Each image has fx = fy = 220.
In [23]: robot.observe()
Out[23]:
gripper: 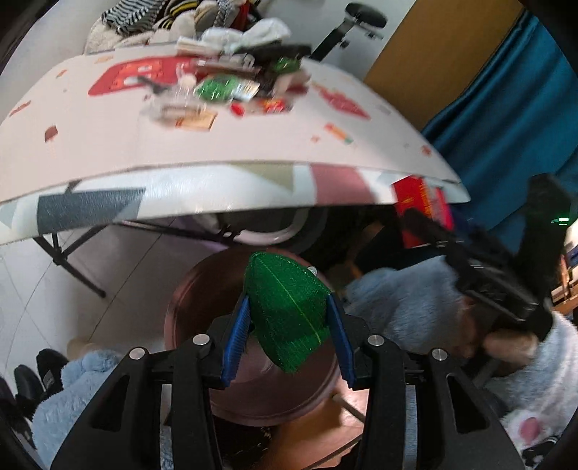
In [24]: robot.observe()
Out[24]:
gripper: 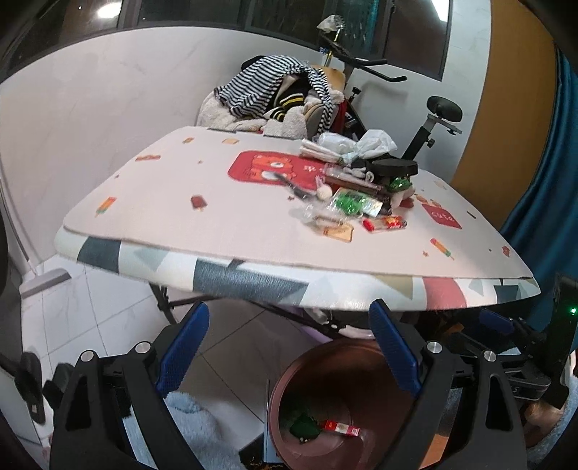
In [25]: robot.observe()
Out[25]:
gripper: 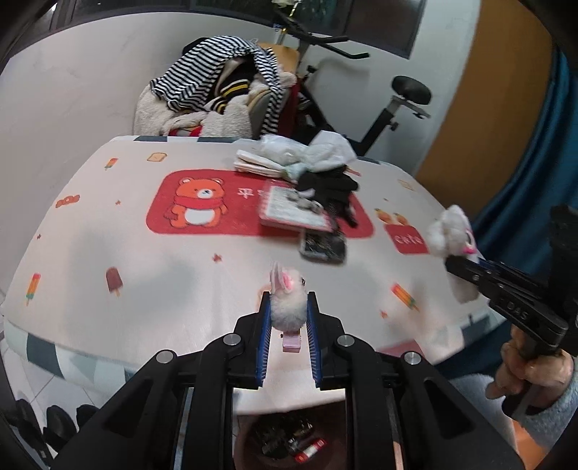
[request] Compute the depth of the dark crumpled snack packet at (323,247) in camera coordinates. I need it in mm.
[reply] about 299 mm
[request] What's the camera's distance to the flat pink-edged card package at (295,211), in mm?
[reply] about 318 mm
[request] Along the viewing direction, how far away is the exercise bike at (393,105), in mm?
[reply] about 806 mm
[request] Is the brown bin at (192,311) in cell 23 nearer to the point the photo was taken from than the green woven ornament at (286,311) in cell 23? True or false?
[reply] false
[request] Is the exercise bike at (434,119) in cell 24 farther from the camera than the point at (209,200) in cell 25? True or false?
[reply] true
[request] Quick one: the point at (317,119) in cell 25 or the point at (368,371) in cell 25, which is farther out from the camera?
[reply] the point at (317,119) in cell 25
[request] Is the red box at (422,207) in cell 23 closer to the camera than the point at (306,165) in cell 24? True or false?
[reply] true
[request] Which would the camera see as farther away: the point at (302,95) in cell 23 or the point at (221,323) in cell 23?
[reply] the point at (302,95) in cell 23
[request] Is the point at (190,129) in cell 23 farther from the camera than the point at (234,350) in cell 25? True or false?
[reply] true
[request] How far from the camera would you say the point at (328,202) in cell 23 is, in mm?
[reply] about 214 mm
